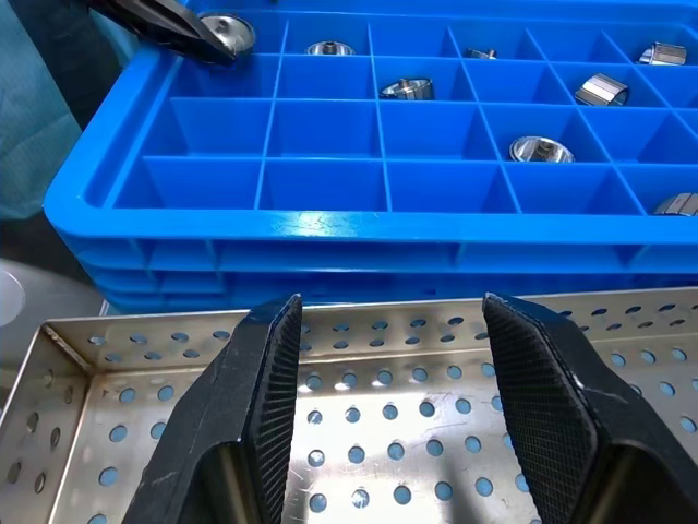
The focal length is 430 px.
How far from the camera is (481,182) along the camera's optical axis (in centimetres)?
20.5

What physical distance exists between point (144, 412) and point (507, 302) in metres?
0.14

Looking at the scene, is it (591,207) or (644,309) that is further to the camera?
(591,207)

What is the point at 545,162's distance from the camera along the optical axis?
198 millimetres

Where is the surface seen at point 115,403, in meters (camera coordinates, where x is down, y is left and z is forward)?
(0.055, 0.087, 0.163)

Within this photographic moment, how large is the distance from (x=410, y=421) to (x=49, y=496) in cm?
12.7

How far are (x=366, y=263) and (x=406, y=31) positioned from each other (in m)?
0.20

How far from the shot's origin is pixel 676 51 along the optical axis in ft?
0.90

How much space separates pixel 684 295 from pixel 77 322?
21.8cm

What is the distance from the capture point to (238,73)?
256 millimetres

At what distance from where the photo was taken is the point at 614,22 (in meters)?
0.28

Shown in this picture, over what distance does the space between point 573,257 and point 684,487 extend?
11.5 centimetres

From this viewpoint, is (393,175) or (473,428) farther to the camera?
(393,175)

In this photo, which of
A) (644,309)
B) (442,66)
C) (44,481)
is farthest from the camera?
(442,66)

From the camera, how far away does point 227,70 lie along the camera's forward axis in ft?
0.83

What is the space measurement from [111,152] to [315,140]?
0.11m

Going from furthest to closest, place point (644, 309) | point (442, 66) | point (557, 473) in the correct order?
point (442, 66) > point (644, 309) > point (557, 473)

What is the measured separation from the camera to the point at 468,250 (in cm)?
15.5

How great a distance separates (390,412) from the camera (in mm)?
165

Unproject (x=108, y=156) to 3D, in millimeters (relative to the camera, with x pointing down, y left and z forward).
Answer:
(-42, 92, 169)

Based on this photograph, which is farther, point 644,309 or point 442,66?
point 442,66

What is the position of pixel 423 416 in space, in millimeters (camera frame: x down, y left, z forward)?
(60, -32, 164)

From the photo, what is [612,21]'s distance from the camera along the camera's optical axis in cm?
28.0
